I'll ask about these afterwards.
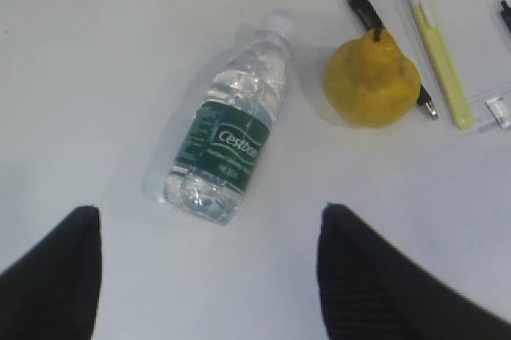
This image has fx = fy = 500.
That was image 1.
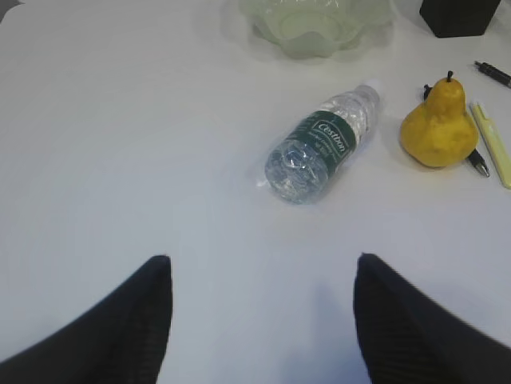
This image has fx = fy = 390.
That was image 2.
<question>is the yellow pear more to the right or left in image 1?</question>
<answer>Right.</answer>
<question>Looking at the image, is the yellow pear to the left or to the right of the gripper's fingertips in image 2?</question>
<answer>Right.</answer>
